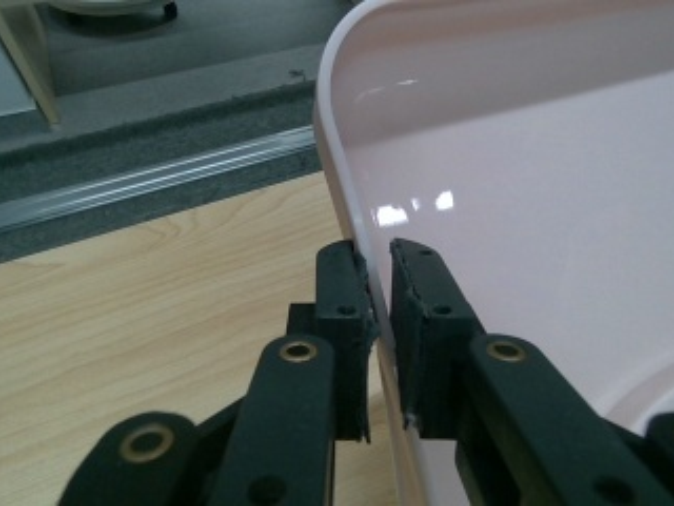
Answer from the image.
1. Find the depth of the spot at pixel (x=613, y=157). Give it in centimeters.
17.9 cm
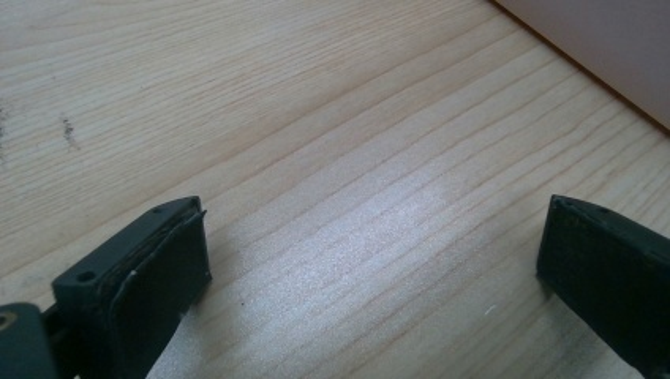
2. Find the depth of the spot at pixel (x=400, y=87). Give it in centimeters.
13.0 cm
